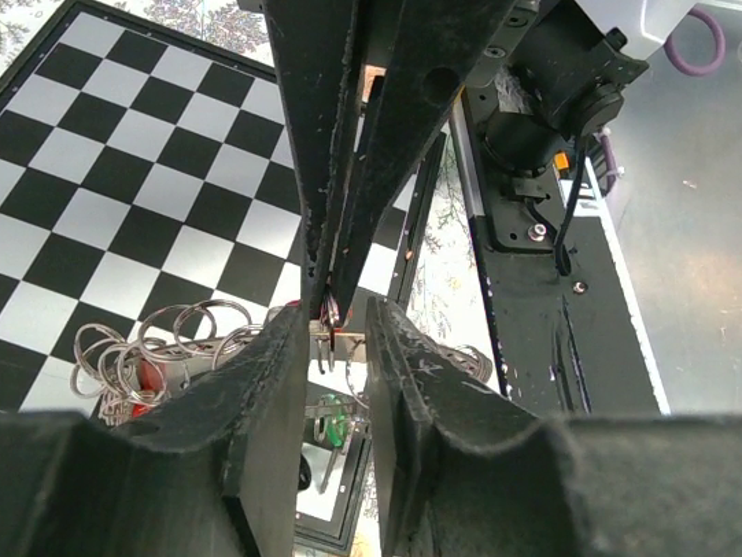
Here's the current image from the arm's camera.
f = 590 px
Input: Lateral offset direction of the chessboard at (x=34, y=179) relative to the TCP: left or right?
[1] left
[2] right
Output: [1] left
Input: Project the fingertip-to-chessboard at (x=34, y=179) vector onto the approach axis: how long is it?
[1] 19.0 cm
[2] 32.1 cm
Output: [1] 19.0 cm
